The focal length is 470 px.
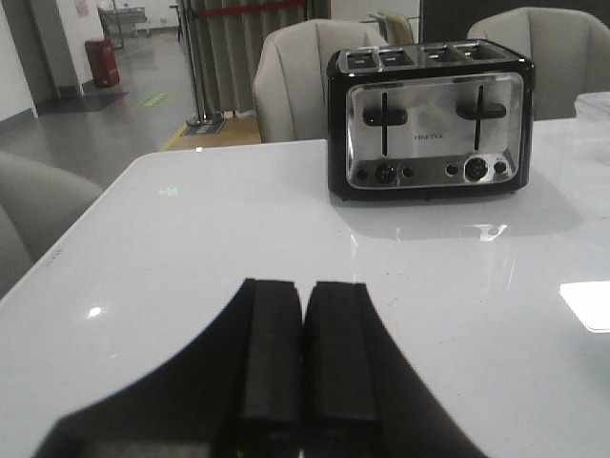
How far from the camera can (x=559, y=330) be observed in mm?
399

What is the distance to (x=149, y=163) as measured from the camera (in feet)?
2.92

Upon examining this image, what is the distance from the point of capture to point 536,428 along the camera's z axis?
1.039ft

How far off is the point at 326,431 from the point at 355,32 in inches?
62.15

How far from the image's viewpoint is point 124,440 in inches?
2.29

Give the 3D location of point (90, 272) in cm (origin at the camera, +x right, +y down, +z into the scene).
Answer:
(-25.2, 7.5, 54.9)

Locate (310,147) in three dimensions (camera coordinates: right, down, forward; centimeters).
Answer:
(0.8, -11.7, 90.3)

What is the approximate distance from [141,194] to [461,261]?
50.6 cm

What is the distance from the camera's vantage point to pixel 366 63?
644 millimetres

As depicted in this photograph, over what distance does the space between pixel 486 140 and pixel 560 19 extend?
977 mm

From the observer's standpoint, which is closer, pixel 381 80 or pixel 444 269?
pixel 444 269

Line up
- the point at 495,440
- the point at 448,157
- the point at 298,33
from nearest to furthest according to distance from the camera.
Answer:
the point at 495,440, the point at 448,157, the point at 298,33

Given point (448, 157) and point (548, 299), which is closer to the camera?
point (548, 299)

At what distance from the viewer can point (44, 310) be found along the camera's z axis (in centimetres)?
48.7

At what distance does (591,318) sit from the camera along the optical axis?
0.41 meters

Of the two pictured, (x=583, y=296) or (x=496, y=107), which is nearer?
(x=583, y=296)

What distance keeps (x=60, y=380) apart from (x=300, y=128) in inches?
48.29

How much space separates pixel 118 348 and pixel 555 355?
0.37m

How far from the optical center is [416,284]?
1.549ft

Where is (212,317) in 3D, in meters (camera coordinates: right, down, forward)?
(-0.091, 0.106, 0.455)

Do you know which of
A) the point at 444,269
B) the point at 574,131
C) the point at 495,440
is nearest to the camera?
the point at 495,440

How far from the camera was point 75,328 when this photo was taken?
457 mm
